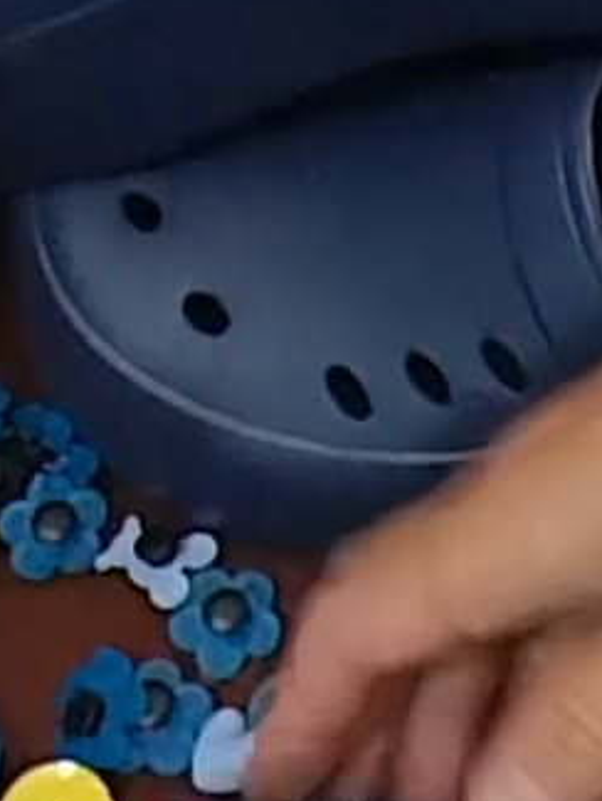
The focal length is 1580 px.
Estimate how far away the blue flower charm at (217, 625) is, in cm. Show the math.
Edges: (224, 567), (224, 683)
Real size ~ 2.7 cm
Size in pixels = 683 - 567 = 116 px
Distance = focal length * real size / size in pixels = 1580 * 2.7 / 116 = 36.8 cm
